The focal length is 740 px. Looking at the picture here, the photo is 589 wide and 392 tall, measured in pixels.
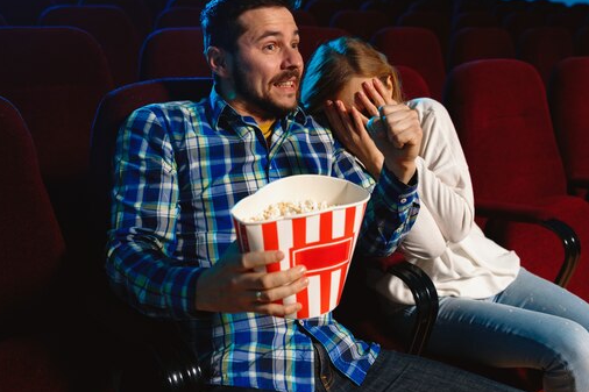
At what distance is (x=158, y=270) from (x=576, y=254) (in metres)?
1.07

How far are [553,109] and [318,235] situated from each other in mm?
1778

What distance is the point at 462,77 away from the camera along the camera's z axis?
207 centimetres

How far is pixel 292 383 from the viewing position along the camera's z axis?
1189mm

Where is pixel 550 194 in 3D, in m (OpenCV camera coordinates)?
(0.79, 0.00, 2.25)

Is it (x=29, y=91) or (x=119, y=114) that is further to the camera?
(x=29, y=91)

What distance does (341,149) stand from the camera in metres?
1.50

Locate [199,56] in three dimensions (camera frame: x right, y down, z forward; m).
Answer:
(-0.29, -0.42, 2.23)

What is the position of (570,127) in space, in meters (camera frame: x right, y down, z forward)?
(0.91, -0.23, 2.40)

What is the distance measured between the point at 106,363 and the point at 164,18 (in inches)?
90.0

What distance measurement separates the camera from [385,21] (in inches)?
179

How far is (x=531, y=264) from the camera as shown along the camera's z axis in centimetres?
190

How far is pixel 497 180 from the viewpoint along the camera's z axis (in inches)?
82.4

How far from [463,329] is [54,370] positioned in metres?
0.78

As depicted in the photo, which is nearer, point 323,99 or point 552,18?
point 323,99

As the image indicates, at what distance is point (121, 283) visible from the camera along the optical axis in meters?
1.19

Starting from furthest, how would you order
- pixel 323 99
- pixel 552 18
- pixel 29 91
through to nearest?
pixel 552 18
pixel 29 91
pixel 323 99

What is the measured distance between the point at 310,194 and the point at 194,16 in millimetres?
2392

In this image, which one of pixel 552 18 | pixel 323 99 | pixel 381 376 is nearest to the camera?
pixel 381 376

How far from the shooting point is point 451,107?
6.81 ft

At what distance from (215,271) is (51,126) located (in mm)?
1226

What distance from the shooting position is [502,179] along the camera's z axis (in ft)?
6.90
